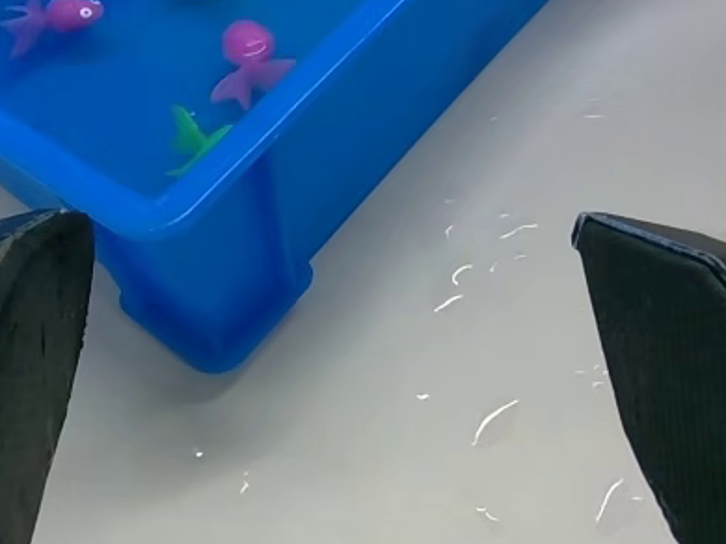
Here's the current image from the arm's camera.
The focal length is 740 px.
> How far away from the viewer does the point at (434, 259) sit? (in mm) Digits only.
242
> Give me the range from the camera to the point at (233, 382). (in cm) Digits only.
22.3
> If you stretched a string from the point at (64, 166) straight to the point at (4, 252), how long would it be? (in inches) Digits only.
4.2
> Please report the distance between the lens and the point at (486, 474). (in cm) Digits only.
20.8
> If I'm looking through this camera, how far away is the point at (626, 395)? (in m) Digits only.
0.090
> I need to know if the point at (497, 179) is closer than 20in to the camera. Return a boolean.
true
